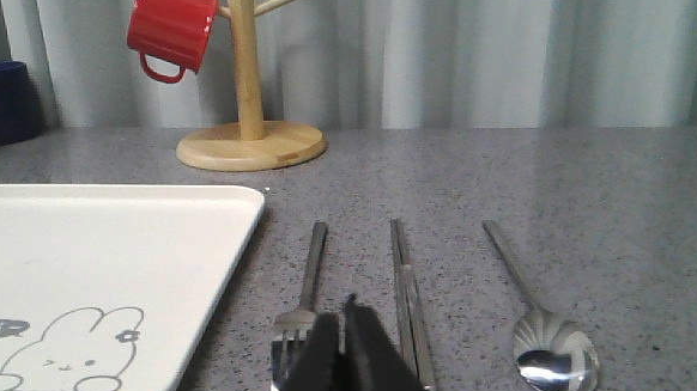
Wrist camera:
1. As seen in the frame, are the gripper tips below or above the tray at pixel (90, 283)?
below
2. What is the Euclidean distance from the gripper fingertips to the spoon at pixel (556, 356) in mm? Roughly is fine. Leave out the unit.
186
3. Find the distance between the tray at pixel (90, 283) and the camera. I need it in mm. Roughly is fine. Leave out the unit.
347
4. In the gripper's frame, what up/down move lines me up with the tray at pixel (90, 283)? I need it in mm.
101 down
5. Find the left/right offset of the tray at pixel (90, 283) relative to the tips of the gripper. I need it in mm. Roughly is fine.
148 to the left
